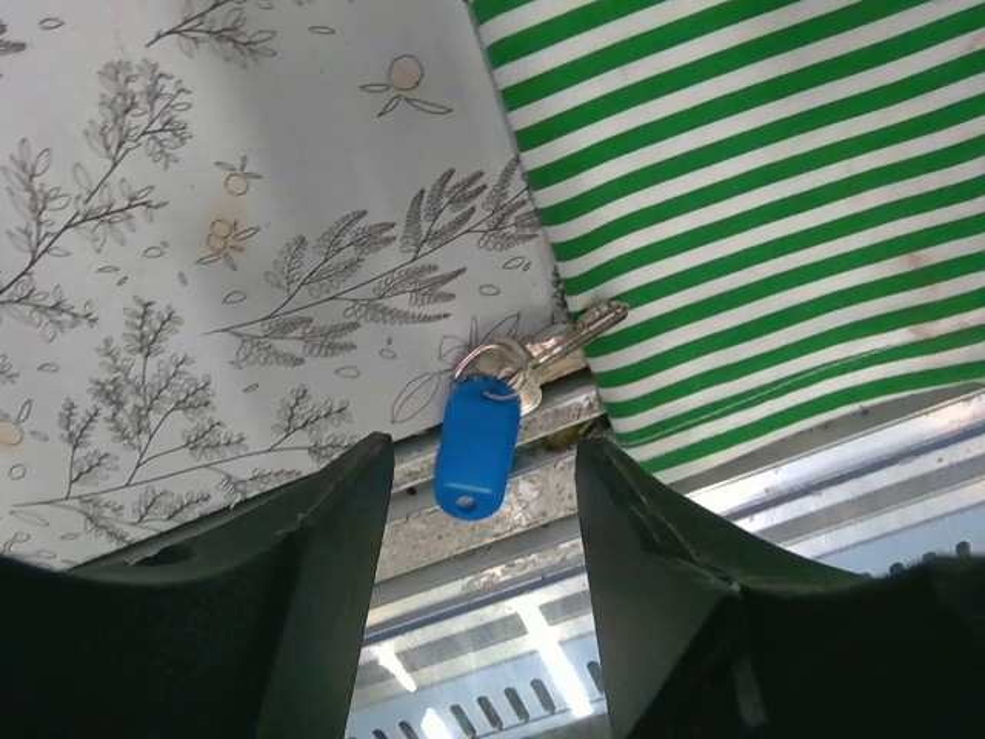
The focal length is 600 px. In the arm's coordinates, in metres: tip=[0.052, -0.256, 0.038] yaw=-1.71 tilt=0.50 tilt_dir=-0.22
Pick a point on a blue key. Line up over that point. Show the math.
Blue key: pixel (480, 427)
Where the gripper would land: (478, 410)
Gap right in the picture ≈ 0.001 m
Gap up in the picture ≈ -0.005 m
Picture right, in the arm's axes = (cos(yaw), sin(yaw)) = (cos(-1.71), sin(-1.71)) = (-0.139, -0.990)
Picture up, in the arm's axes = (-sin(yaw), cos(yaw)) = (0.990, -0.139)
Move = gap right * picture right + gap up * picture up = 0.001 * (-0.139, -0.990) + (-0.005) * (0.990, -0.139) = (-0.005, 0.000) m
New position = tip + move = (0.052, -0.256) + (-0.005, 0.000) = (0.047, -0.256) m
Distance to move = sqrt((-0.005)^2 + 0.000^2) = 0.005 m
Lined up before the move (within 0.02 m)? 0.005 < 0.02, so yes
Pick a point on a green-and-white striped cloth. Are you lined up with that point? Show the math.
Green-and-white striped cloth: pixel (757, 170)
Where the gripper would land: (478, 410)
Gap right in the picture ≈ 0.070 m
Gap up in the picture ≈ 0.066 m
Picture right, in the arm's axes = (cos(yaw), sin(yaw)) = (cos(-1.71), sin(-1.71)) = (-0.139, -0.990)
Picture up, in the arm's axes = (-sin(yaw), cos(yaw)) = (0.990, -0.139)
Move = gap right * picture right + gap up * picture up = 0.070 * (-0.139, -0.990) + 0.066 * (0.990, -0.139) = (0.056, -0.078) m
New position = tip + move = (0.052, -0.256) + (0.056, -0.078) = (0.108, -0.334) m
Distance to move = sqrt(0.056^2 + (-0.078)^2) = 0.096 m
Lined up (within 0.02 m)? 0.096 >= 0.02, so no
